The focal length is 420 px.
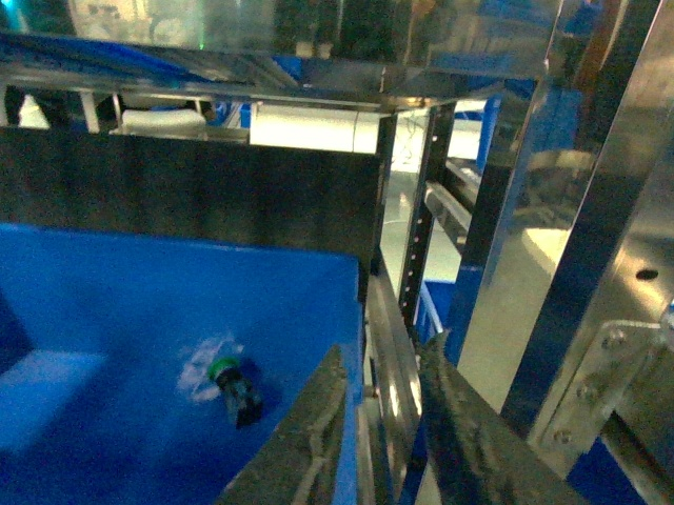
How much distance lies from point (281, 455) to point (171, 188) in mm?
454

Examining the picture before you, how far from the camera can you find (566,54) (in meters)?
0.16

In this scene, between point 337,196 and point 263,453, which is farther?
point 337,196

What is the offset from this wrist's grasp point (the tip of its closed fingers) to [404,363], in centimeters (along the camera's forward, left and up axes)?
(51.4, -7.8, -12.9)

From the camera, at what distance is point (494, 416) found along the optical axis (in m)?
0.07

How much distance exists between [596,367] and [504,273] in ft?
0.42

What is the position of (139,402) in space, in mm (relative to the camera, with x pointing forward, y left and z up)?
(475, 231, -162)

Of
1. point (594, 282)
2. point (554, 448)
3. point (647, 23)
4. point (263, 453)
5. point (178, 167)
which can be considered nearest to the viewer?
point (263, 453)

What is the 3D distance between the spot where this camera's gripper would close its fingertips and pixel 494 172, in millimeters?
142

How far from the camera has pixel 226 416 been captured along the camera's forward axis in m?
0.46

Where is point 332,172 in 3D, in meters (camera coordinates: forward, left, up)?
(0.457, 0.013, 0.093)

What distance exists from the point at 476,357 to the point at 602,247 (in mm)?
96

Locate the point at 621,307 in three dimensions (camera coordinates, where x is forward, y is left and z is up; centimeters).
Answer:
(26.1, -17.1, -3.0)

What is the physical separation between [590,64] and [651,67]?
0.02 metres

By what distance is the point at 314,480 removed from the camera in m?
0.06

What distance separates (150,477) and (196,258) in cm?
22.1

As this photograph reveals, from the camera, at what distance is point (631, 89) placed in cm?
15.0

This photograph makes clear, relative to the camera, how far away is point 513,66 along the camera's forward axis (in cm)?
16.2

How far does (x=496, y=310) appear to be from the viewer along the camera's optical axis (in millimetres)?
230

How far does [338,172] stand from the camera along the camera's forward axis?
457 mm

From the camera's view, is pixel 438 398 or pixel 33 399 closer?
pixel 438 398

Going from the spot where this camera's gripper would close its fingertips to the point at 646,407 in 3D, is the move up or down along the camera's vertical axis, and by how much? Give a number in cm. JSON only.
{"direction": "down", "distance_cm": 7.5}

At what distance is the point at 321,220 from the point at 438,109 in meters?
0.43

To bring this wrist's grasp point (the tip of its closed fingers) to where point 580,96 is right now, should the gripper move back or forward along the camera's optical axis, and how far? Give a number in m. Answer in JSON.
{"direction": "forward", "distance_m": 0.068}

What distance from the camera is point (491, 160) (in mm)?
213

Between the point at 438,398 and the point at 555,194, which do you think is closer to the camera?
the point at 438,398

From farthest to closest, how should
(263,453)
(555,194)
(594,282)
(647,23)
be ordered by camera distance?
(594,282) > (555,194) > (647,23) > (263,453)
